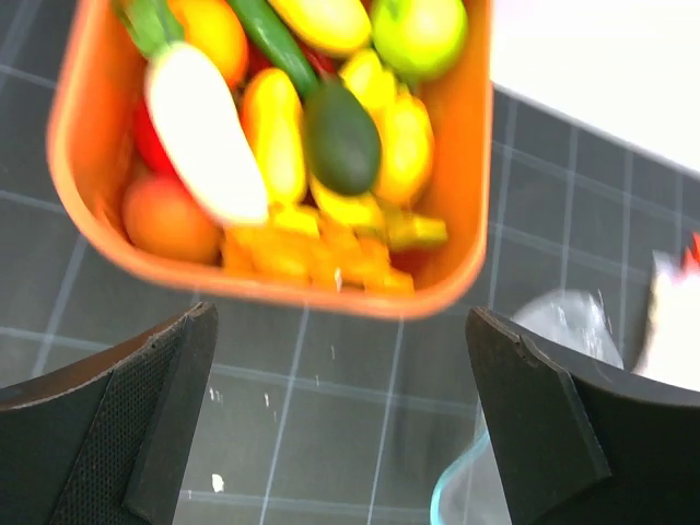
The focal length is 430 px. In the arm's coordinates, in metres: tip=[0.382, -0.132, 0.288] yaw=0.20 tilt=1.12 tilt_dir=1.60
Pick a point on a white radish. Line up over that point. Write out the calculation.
White radish: pixel (202, 131)
Where the gripper would land: (245, 343)
Gap right in the picture ≈ -0.052 m
Gap up in the picture ≈ 0.128 m
Picture right, in the arm's axes = (cos(yaw), sin(yaw)) = (cos(0.20), sin(0.20)) = (0.980, 0.199)
Picture up, in the arm's axes = (-sin(yaw), cos(yaw)) = (-0.199, 0.980)
Move = gap right · picture right + gap up · picture up = -0.052 · (0.980, 0.199) + 0.128 · (-0.199, 0.980) = (-0.076, 0.115) m
New position = tip + move = (0.382, -0.132) + (-0.076, 0.115) = (0.306, -0.017) m
Distance to move = √((-0.076)² + 0.115²) = 0.138 m
Lined up already (within 0.02 m)? 0.138 ≥ 0.02, so no
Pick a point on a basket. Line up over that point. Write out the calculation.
Basket: pixel (459, 279)
Where the gripper would land: (245, 343)
Gap right in the picture ≈ 0.121 m
Gap up in the picture ≈ 0.039 m
Picture right, in the arm's axes = (cos(yaw), sin(yaw)) = (cos(0.20), sin(0.20)) = (0.980, 0.199)
Picture up, in the arm's axes = (-sin(yaw), cos(yaw)) = (-0.199, 0.980)
Move = gap right · picture right + gap up · picture up = 0.121 · (0.980, 0.199) + 0.039 · (-0.199, 0.980) = (0.111, 0.062) m
New position = tip + move = (0.382, -0.132) + (0.111, 0.062) = (0.493, -0.070) m
Distance to move = √(0.111² + 0.062²) = 0.127 m
Lined up already (within 0.02 m)? 0.127 ≥ 0.02, so no
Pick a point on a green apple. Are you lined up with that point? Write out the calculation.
Green apple: pixel (421, 33)
Where the gripper would land: (245, 343)
Gap right in the picture ≈ 0.108 m
Gap up in the picture ≈ 0.243 m
Picture right, in the arm's axes = (cos(yaw), sin(yaw)) = (cos(0.20), sin(0.20)) = (0.980, 0.199)
Picture up, in the arm's axes = (-sin(yaw), cos(yaw)) = (-0.199, 0.980)
Move = gap right · picture right + gap up · picture up = 0.108 · (0.980, 0.199) + 0.243 · (-0.199, 0.980) = (0.057, 0.260) m
New position = tip + move = (0.382, -0.132) + (0.057, 0.260) = (0.439, 0.128) m
Distance to move = √(0.057² + 0.260²) = 0.266 m
Lined up (within 0.02 m)? 0.266 ≥ 0.02, so no
